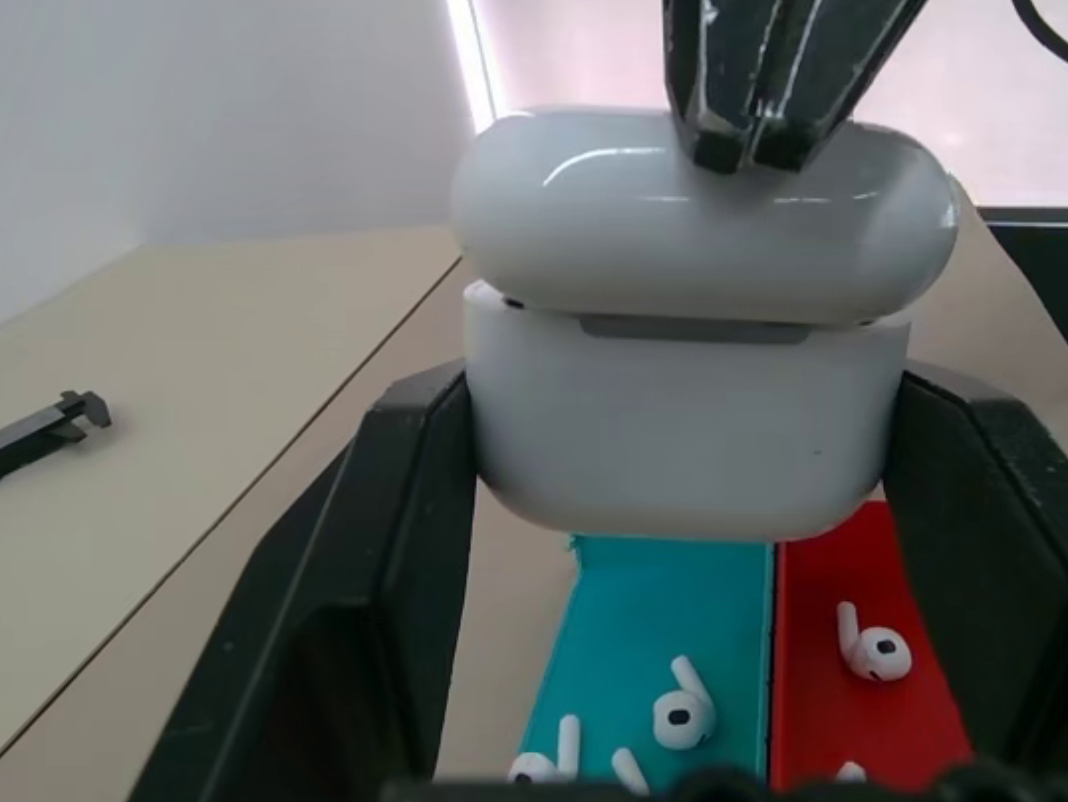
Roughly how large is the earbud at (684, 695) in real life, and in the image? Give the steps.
True span ≈ 2.6 cm
Edge pixels: (684, 656), (684, 749)
Span in the image = 749 - 656 = 93 px
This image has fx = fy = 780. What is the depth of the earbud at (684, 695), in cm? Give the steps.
Distance = focal length × true span / span in the image = 780 × 2.6 / 93 = 21.8 cm
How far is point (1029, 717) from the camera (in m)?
0.065
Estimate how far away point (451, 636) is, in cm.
8.1
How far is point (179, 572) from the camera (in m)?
0.312
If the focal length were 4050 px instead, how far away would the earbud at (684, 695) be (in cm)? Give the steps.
Distance = focal length × true span / span in the image = 4050 × 2.6 / 93 = 113.2 cm
